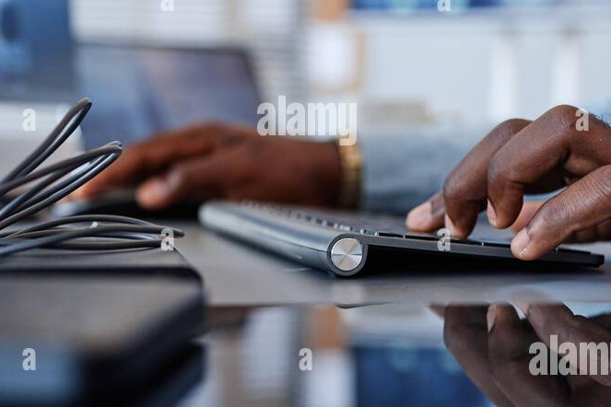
How far is the coiled black cable seen at (x=10, y=208) from me, looking through this camera?
Around 57.9 cm.
How far does the camera sit from the black keyboard seen at (x=365, y=240)?
Around 55.1 cm.
which one closer to camera, point (x=352, y=271) or point (x=87, y=405)?
Point (x=87, y=405).
